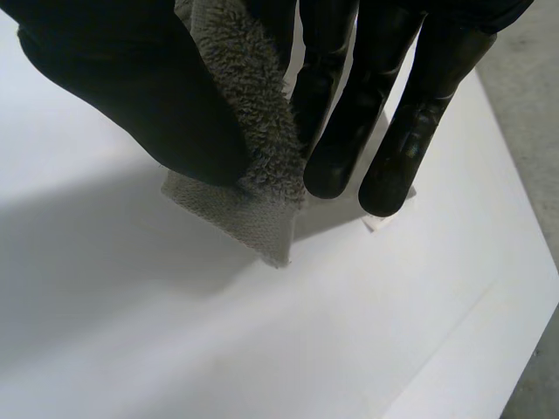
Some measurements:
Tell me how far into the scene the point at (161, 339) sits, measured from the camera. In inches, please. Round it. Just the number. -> 9
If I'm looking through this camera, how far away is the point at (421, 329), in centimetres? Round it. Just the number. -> 36
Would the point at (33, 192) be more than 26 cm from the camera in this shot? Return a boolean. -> False
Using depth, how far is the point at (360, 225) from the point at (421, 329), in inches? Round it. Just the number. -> 5
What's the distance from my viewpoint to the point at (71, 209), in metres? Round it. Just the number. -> 0.21
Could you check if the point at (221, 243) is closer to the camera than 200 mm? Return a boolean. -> False
